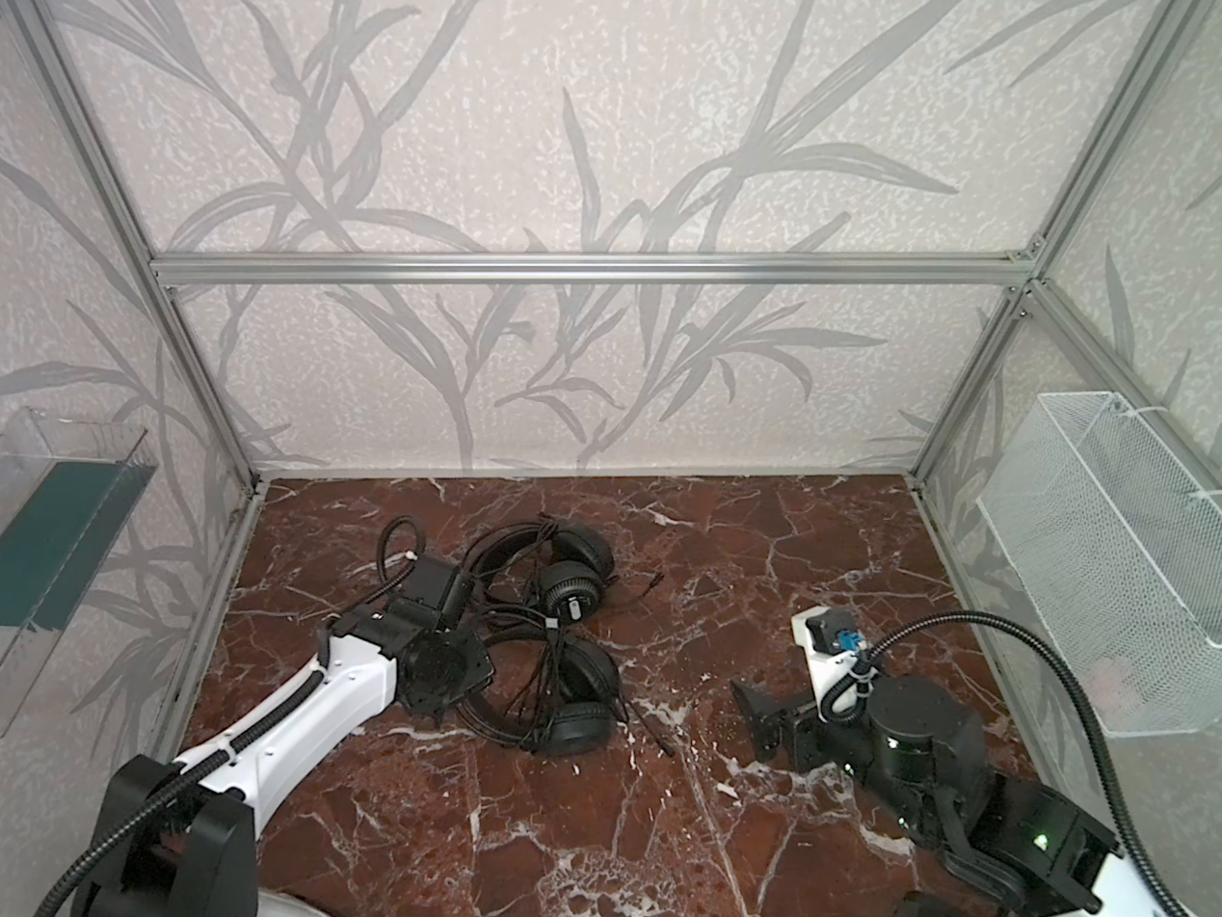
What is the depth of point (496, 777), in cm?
89.7
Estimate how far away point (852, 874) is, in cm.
82.7
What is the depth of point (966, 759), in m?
0.49
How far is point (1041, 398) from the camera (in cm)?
80.8
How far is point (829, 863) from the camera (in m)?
0.83
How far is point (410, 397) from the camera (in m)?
1.16
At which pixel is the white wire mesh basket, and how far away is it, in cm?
(1168, 610), 64.1 cm
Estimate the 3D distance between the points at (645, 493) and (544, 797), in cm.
54.5
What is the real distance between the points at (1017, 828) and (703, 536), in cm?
70.4
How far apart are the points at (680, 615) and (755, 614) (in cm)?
11.1
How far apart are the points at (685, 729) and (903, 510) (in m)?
0.57
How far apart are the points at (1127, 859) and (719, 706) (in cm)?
51.3
